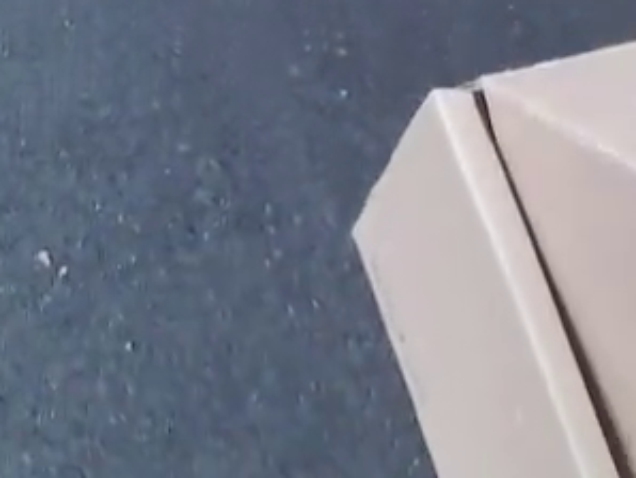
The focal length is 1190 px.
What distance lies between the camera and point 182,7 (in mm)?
274

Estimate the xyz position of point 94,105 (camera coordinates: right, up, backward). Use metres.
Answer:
(-0.051, 0.031, -0.264)

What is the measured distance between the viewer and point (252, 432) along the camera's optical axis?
24.8 centimetres

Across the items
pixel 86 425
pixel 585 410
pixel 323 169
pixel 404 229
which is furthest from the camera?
pixel 323 169

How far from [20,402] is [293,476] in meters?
0.061

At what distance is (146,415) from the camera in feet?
0.809

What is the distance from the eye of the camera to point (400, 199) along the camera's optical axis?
214mm

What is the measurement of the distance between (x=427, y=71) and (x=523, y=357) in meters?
0.116

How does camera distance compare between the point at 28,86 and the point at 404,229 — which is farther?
the point at 28,86

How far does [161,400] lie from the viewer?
248 mm

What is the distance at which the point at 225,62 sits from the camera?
0.271 meters

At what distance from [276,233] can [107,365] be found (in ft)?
0.156

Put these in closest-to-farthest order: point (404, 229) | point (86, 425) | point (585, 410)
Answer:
point (585, 410) < point (404, 229) < point (86, 425)

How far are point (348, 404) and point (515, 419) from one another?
7.0cm

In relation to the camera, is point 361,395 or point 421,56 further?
point 421,56

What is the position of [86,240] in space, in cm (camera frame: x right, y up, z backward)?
(-5.1, 0.0, -25.6)

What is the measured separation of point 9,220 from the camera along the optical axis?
0.255 metres

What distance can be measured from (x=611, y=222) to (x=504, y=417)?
5.5 cm

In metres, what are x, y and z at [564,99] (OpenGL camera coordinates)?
(0.035, 0.020, -0.163)

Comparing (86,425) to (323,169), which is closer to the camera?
(86,425)

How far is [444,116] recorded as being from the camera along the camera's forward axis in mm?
176

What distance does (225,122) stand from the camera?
0.267 metres
